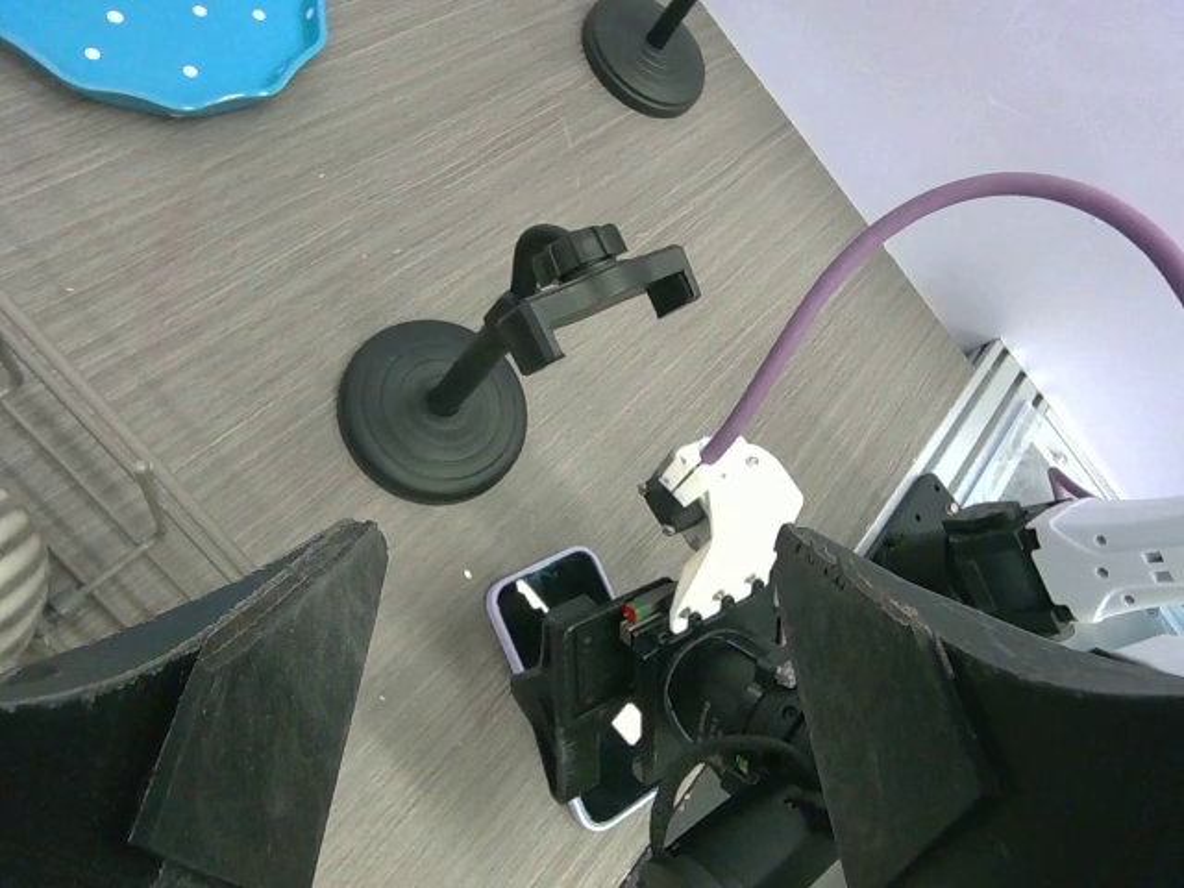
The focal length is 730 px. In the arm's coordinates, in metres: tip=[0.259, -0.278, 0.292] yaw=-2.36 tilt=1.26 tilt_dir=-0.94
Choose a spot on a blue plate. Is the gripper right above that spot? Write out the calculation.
Blue plate: at (161, 56)
Going straight down, the gripper lands at: (355, 645)
Error right in the picture ~ -0.144 m
Error up in the picture ~ 0.318 m
Picture right, in the arm's axes = (cos(yaw), sin(yaw)) = (cos(-2.36), sin(-2.36)) = (-0.710, -0.704)
Picture up, in the arm's axes = (-sin(yaw), cos(yaw)) = (0.704, -0.710)
Move = error right * picture right + error up * picture up = -0.144 * (-0.710, -0.704) + 0.318 * (0.704, -0.710) = (0.326, -0.124) m
Target = tip + move = (0.259, -0.278) + (0.326, -0.124) = (0.585, -0.402) m
Length of the move = sqrt(0.326**2 + (-0.124)**2) = 0.349 m
Lined up (within 0.02 m)? 0.349 >= 0.02, so no
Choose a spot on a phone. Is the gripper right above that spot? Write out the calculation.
Phone: at (520, 600)
Going straight down, the gripper lands at: (355, 645)
Error right in the picture ~ 0.088 m
Error up in the picture ~ 0.028 m
Picture right, in the arm's axes = (cos(yaw), sin(yaw)) = (cos(-2.36), sin(-2.36)) = (-0.710, -0.704)
Picture up, in the arm's axes = (-sin(yaw), cos(yaw)) = (0.704, -0.710)
Move = error right * picture right + error up * picture up = 0.088 * (-0.710, -0.704) + 0.028 * (0.704, -0.710) = (-0.043, -0.082) m
Target = tip + move = (0.259, -0.278) + (-0.043, -0.082) = (0.216, -0.360) m
Length of the move = sqrt((-0.043)**2 + (-0.082)**2) = 0.093 m
Lined up (within 0.02 m)? 0.093 >= 0.02, so no
